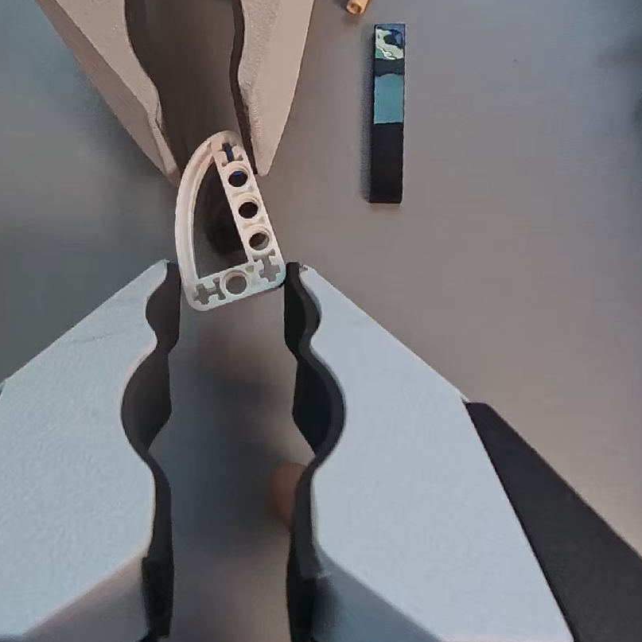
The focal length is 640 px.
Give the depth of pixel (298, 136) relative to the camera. About 171 mm.
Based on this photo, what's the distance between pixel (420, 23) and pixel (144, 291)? About 112 mm.
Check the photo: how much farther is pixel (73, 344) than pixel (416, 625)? About 35 mm.
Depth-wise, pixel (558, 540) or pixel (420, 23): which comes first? Pixel (558, 540).
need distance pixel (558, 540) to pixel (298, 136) About 124 mm.
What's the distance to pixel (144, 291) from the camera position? About 115 mm.
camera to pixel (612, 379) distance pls About 164 mm.
